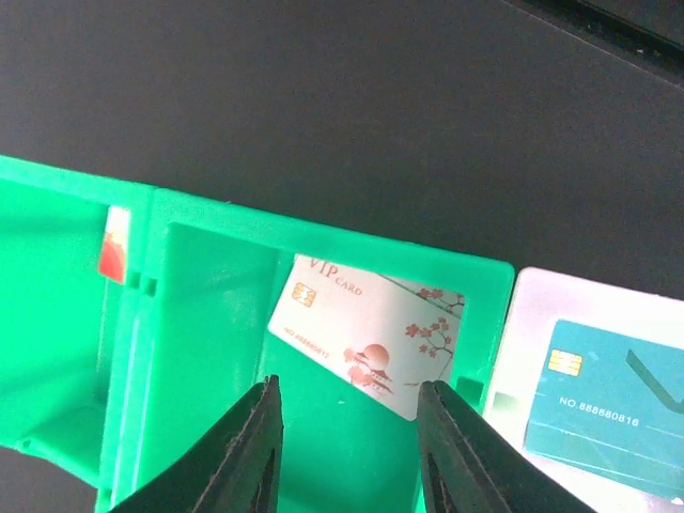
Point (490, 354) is 75 mm above the table.
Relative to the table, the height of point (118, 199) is 77 mm.
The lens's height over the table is 191 mm.
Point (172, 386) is 66 mm above the table.
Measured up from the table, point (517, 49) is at 0 mm.
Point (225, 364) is 33 mm above the table.
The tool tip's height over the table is 102 mm.
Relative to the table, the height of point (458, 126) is 0 mm.
